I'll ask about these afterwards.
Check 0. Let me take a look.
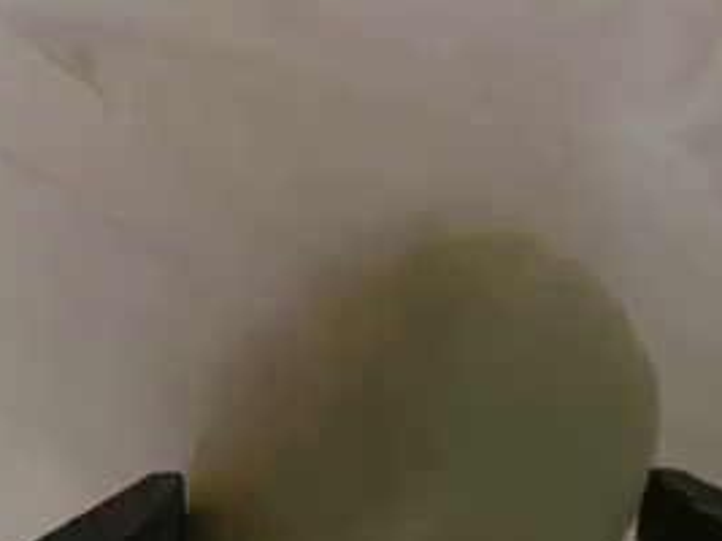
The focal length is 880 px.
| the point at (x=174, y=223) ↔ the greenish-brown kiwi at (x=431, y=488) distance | 2.0 in |
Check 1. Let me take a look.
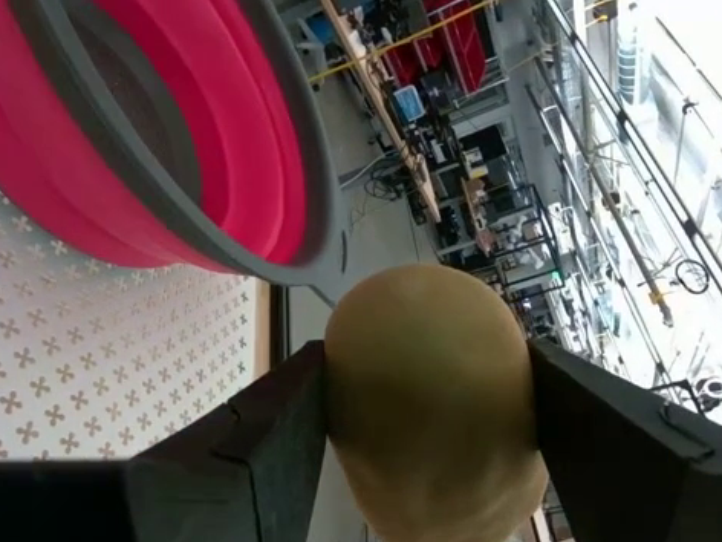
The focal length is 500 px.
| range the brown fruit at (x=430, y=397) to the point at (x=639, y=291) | 195.7 in |
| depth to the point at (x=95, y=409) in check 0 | 5.1 in |
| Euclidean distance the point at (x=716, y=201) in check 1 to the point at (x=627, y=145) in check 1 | 36.5 in |
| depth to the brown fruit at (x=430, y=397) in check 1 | 3.6 in |
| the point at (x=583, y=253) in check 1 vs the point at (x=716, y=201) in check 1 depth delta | 40.5 in |
